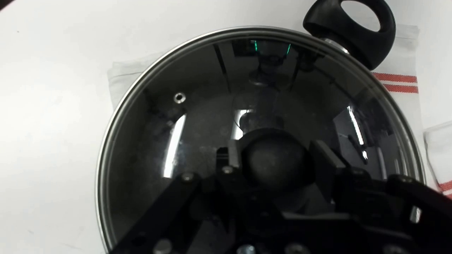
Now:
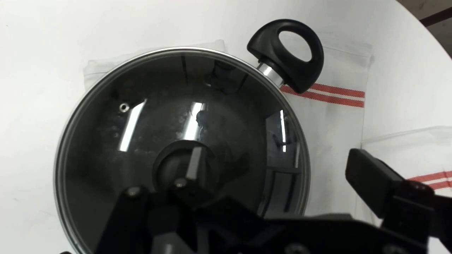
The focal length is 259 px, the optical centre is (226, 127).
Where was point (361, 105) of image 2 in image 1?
[416, 90]
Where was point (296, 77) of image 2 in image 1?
[366, 49]
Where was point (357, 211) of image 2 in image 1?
hidden
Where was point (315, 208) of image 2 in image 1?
hidden
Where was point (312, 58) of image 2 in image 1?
[382, 28]
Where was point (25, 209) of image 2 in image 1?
[44, 240]
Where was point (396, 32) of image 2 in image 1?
[438, 13]
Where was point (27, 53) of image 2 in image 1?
[44, 60]
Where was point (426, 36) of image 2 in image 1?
out of view
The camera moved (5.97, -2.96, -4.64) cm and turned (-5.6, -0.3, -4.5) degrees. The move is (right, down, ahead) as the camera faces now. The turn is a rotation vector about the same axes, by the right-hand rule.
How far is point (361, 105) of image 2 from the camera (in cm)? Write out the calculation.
Same point in image 1: (416, 90)
Lens distortion: small
Without the rotation = (416, 90) rotated by (5.6, 0.3, 4.5) degrees = (425, 79)
Disparity in x = 425 - 361 = 64 px
Pixels from centre = 425 - 226 = 199 px
Depth = (focal length * move right - pixels from centre * move ahead) / disparity = (259 * 5.97 - 199 * (-4.64)) / 64 = (1546.23 - (-923.36)) / 64 = 2469.59 / 64 = 38.6 cm
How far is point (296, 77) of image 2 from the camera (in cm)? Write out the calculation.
Same point in image 1: (366, 49)
Lens distortion: small
Without the rotation = (366, 49) rotated by (5.6, 0.3, 4.5) degrees = (379, 32)
Disparity in x = 379 - 296 = 83 px
Pixels from centre = 379 - 226 = 153 px
Depth = (focal length * move right - pixels from centre * move ahead) / disparity = (259 * 5.97 - 153 * (-4.64)) / 83 = (1546.23 - (-709.92)) / 83 = 2256.15 / 83 = 27.2 cm
